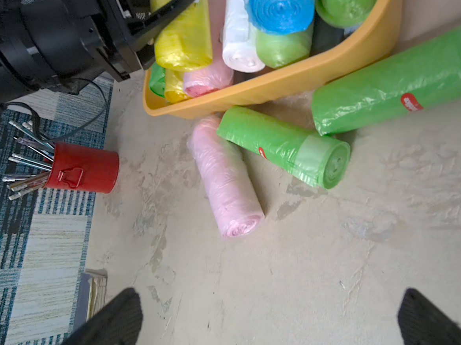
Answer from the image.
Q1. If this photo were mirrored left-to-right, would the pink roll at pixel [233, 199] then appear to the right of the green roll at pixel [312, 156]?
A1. yes

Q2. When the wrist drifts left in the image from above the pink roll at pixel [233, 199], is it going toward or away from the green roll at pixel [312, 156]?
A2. away from

